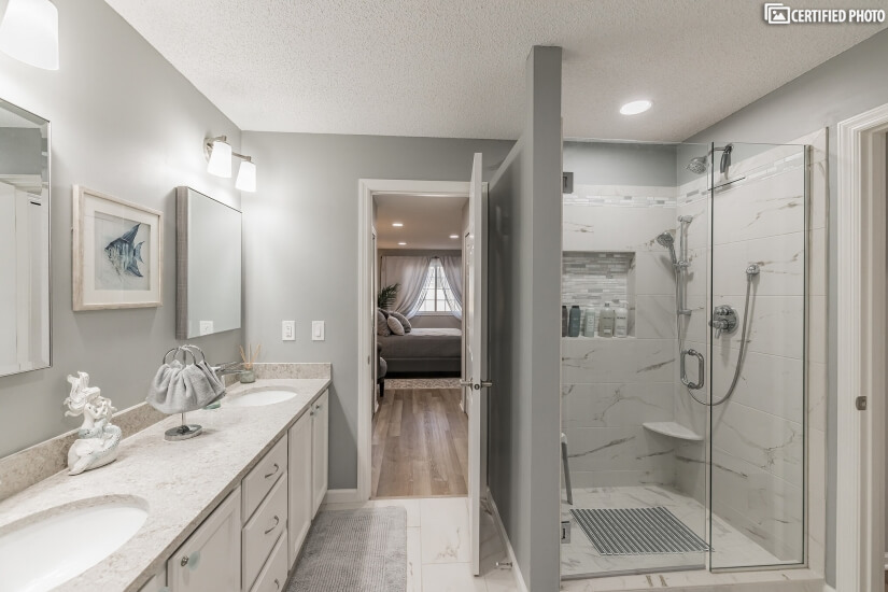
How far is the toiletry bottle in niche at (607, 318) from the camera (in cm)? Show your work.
Endpoints: (608, 302), (605, 337)
True size ≈ 19.7 cm
Apparent size = √((608 − 605)² + (337 − 302)²) = 35 px
Focal length ≈ 380 px
Depth = focal length × true size ÷ apparent size = 380 × 19.7 ÷ 35 = 213.9 cm
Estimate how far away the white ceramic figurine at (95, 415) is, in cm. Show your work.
Endpoints: (83, 371), (89, 470)
True size ≈ 32.0 cm
Apparent size = √((89 − 83)² + (470 − 371)²) = 99 px
Depth = focal length × true size ÷ apparent size = 380 × 32.0 ÷ 99 = 122.8 cm
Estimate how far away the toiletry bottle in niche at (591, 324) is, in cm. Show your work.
Endpoints: (592, 307), (588, 337)
True size ≈ 17.2 cm
Apparent size = √((592 − 588)² + (337 − 307)²) = 30 px
Depth = focal length × true size ÷ apparent size = 380 × 17.2 ÷ 30 = 217.9 cm
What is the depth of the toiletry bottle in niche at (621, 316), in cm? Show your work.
Endpoints: (621, 300), (621, 337)
True size ≈ 21.0 cm
Apparent size = 337 − 300 = 37 px
Depth = focal length × true size ÷ apparent size = 380 × 21.0 ÷ 37 = 215.7 cm
